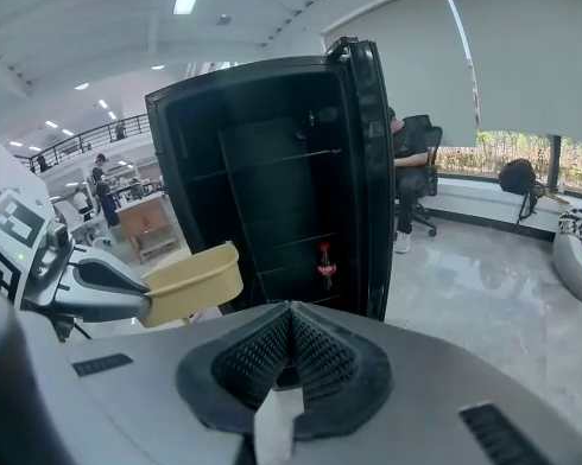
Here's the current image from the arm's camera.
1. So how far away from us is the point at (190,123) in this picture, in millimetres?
285 mm
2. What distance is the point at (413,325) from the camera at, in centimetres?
74.4 cm
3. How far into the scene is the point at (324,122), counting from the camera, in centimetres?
30.3 cm
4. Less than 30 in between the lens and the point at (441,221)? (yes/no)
no
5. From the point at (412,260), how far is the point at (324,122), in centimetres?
123.8 cm
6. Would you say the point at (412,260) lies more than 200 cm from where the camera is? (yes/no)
no
